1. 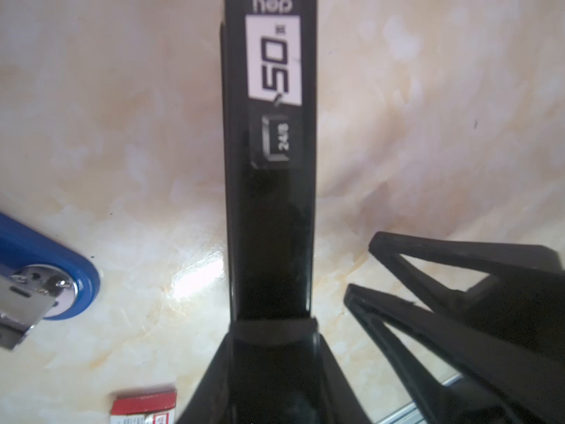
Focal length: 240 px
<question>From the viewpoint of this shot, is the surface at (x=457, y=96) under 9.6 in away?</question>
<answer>yes</answer>
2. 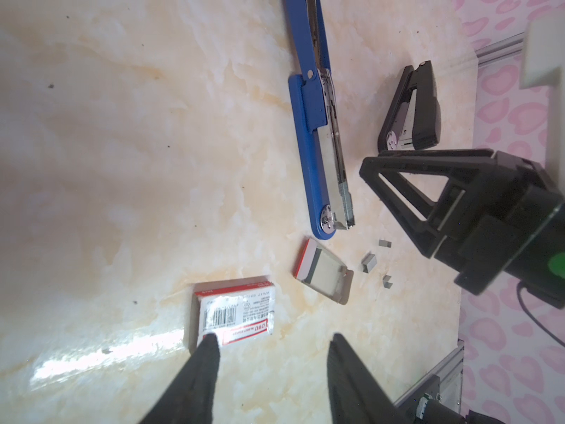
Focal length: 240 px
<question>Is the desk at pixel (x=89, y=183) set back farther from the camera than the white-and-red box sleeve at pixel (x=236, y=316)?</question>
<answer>no</answer>
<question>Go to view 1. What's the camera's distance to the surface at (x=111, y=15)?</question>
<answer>3.7 in</answer>
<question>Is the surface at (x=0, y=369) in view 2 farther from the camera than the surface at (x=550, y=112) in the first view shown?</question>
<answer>no</answer>
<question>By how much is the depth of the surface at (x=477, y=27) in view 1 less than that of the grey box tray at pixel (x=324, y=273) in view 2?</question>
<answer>4.6 in</answer>
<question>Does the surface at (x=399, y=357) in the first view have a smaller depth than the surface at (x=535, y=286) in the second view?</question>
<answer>yes</answer>
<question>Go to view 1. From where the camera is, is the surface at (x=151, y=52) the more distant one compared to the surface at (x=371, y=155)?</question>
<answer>no</answer>
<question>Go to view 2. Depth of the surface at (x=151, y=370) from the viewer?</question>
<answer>5.9 in</answer>
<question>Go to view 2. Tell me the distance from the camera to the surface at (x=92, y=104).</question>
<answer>5.0 in</answer>
